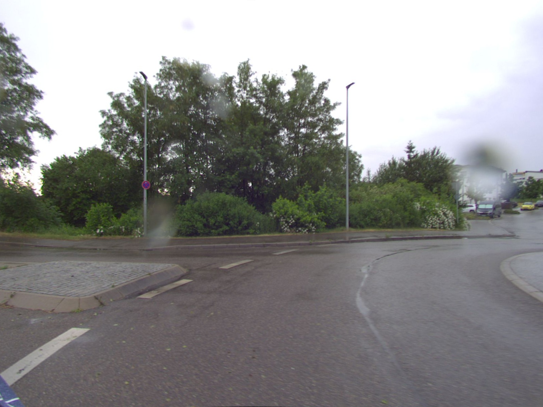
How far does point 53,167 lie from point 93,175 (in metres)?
4.57

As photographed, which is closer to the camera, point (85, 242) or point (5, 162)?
point (85, 242)

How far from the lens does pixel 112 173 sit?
75.8 feet

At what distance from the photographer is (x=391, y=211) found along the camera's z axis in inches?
841

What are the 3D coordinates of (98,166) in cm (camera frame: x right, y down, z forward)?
(-1196, -250, 2277)

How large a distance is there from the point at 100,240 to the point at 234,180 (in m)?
7.87

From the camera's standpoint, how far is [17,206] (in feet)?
54.5

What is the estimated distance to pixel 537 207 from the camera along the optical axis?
234ft

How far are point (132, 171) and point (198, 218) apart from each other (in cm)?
1222

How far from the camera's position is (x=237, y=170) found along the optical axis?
21.3 m

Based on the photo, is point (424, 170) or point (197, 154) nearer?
point (197, 154)

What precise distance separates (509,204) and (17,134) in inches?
3273

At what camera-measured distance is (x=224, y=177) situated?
20048 millimetres

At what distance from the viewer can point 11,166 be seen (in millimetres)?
18232

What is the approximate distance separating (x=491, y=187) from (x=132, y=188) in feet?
148

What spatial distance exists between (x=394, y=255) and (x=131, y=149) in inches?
691

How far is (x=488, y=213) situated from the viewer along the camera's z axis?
160 ft

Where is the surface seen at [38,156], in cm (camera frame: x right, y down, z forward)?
(-1604, -312, 2245)

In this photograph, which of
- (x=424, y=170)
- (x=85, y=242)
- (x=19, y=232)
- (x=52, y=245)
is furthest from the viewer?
(x=424, y=170)

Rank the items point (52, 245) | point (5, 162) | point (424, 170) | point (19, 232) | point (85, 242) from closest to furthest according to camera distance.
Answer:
point (52, 245) → point (85, 242) → point (19, 232) → point (5, 162) → point (424, 170)

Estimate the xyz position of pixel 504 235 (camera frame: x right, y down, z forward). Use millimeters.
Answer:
(12979, 1715, 19627)

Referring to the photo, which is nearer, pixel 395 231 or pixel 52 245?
pixel 52 245

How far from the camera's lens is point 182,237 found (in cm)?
1653
